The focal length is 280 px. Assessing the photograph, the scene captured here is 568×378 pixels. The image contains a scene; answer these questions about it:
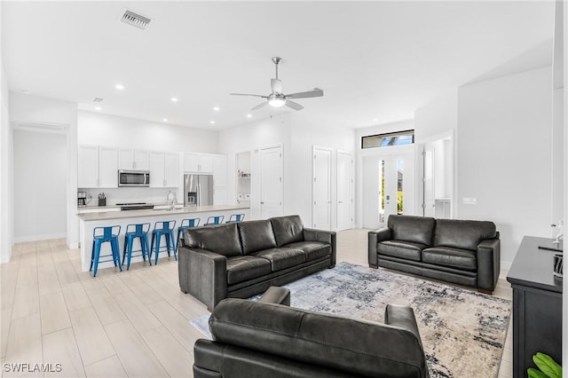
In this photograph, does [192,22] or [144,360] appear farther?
[192,22]

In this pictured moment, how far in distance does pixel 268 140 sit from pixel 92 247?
14.7 ft

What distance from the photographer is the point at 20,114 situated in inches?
211

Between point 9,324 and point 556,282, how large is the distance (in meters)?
4.44

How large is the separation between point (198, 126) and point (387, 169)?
5779mm

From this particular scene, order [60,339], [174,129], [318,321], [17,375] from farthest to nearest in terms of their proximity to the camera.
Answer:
[174,129] > [60,339] > [17,375] > [318,321]

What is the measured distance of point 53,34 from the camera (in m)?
3.28

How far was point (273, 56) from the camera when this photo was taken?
3805mm

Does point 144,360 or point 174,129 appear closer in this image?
point 144,360

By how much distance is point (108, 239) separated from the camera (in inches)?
168

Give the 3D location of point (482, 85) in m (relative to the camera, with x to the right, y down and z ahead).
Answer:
(3.29, -1.71, 4.64)

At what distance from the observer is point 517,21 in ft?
9.84

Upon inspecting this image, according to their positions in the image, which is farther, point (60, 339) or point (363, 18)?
point (363, 18)

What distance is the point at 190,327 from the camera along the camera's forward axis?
267 centimetres

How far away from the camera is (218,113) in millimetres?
6871

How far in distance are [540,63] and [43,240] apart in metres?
10.3

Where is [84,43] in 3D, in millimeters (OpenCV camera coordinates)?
(-2473, -1812, 3479)

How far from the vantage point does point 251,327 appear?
1.09 m

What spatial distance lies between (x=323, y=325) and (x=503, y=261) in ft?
16.2

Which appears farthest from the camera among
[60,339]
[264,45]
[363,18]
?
[264,45]

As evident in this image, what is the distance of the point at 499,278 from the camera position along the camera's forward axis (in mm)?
4094

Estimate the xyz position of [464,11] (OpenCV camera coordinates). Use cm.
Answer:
(183, -179, 284)

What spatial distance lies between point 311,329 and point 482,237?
398 cm
